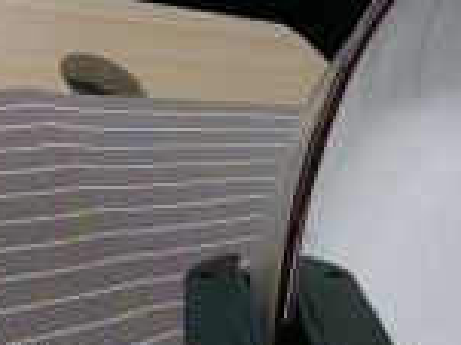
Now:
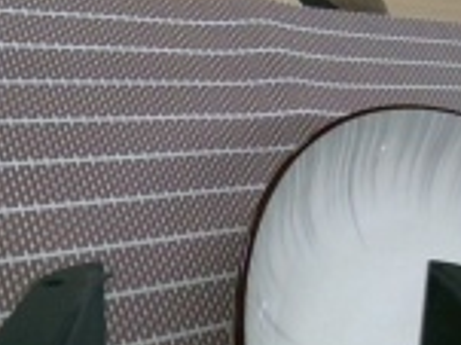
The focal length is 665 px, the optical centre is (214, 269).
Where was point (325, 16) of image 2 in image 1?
[91, 100]
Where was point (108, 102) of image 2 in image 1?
out of view
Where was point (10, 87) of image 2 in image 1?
out of view
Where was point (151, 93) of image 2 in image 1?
out of view
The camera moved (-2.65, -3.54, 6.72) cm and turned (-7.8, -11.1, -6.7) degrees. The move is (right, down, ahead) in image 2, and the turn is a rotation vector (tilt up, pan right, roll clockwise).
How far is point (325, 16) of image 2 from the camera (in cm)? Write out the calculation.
Match in image 1: (91, 100)
Lens distortion: small
Corrected for the turn = (91, 100) rotated by (7.8, 11.1, 6.7) degrees = (245, -4)
Parallax in x = 245 − 325 = -80 px
Pixels from centre = 245 − 214 = 31 px
Depth = (focal length × move right − pixels from centre × move ahead) / parallax = (665 × (-2.65) − 31 × 6.72) / (-80) = (-1762.25 − 208.32) / (-80) = -1970.57 / (-80) = 24.6 cm
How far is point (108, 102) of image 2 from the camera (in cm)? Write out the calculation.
Match in image 1: out of view, so can't triangulate
Depth by eye ≈ 18.5 cm
